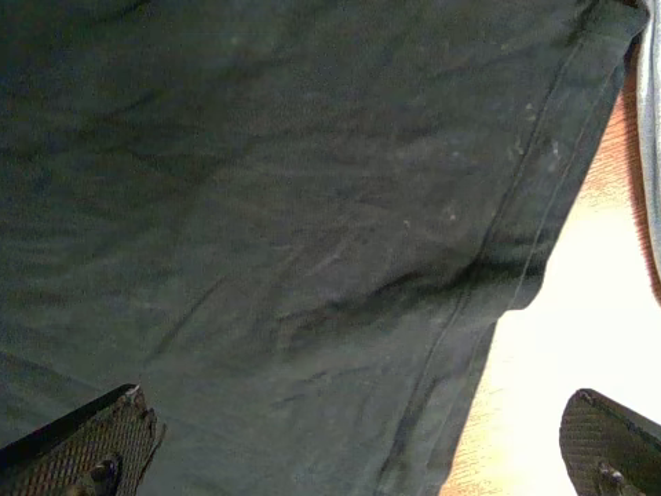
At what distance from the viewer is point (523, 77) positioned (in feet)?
0.704

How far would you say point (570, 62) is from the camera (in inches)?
8.34

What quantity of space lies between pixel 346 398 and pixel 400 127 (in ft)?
0.488

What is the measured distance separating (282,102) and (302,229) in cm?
6.4

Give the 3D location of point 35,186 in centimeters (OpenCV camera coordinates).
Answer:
(-15.4, -3.2, 24.0)

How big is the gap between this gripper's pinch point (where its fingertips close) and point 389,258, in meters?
0.144

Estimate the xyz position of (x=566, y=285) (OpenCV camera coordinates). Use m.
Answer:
(0.126, 0.020, 0.231)

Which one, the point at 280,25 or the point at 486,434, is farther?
the point at 486,434

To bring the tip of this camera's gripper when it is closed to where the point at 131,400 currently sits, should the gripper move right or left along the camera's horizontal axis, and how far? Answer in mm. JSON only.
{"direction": "left", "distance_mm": 44}

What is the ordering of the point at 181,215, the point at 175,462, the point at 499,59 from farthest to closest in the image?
the point at 175,462, the point at 181,215, the point at 499,59

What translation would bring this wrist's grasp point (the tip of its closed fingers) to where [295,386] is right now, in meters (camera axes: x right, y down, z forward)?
(-0.024, 0.042, 0.154)

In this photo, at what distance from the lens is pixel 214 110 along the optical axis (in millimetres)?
228

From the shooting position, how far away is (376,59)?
0.715ft

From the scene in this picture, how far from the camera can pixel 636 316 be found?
0.232 metres

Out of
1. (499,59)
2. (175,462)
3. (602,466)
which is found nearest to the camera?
(602,466)

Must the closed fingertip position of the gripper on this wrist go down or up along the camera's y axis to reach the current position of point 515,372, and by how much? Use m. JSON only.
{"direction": "down", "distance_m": 0.035}

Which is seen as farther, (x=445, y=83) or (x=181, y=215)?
(x=181, y=215)

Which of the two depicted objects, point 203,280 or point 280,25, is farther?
point 203,280

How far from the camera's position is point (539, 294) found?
0.765 ft

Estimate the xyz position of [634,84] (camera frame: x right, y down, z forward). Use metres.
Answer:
(0.151, -0.081, 0.212)

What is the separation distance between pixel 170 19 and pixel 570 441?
0.239 m

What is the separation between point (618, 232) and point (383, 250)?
0.407ft

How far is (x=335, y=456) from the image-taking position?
0.836 feet

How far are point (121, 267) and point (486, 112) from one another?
206mm

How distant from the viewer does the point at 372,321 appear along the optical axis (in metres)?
0.239

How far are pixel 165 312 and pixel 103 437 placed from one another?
0.172 metres

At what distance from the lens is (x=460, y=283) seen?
23.2cm
